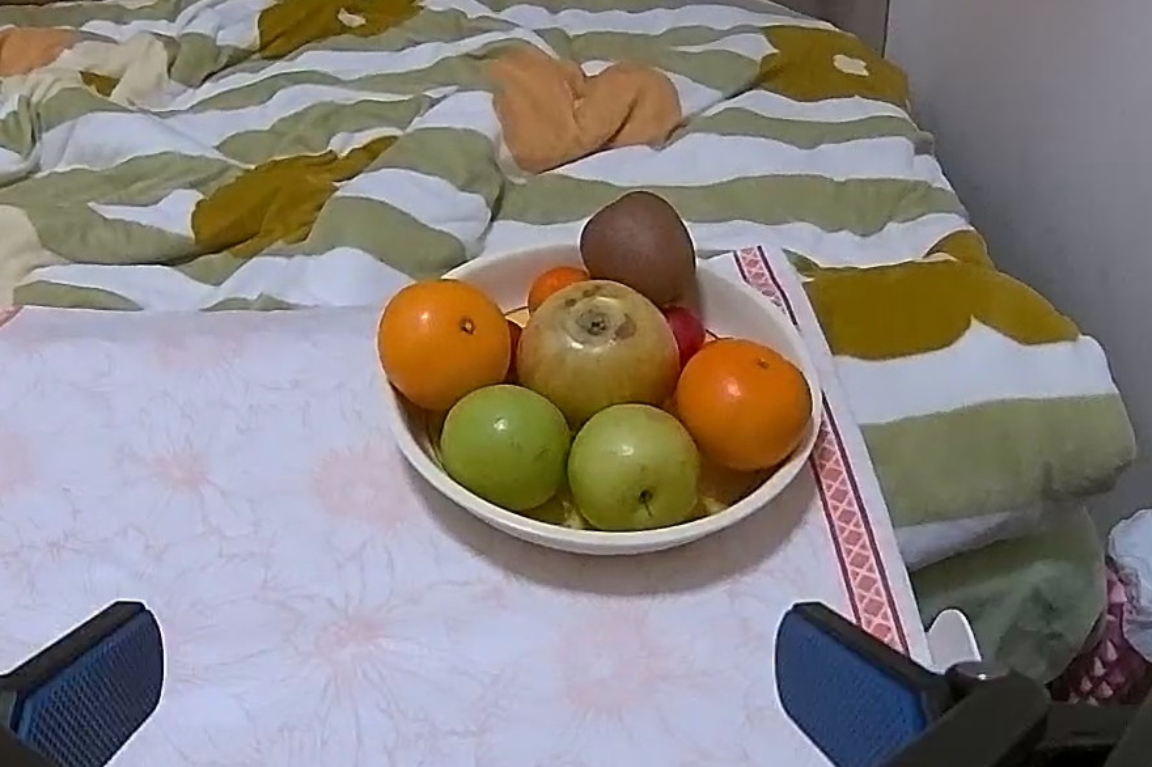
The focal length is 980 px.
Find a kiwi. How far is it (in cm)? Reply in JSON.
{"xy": [640, 246], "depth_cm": 46.1}
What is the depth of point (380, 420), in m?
0.464
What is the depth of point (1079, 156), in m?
0.883
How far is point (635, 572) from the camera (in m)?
0.395
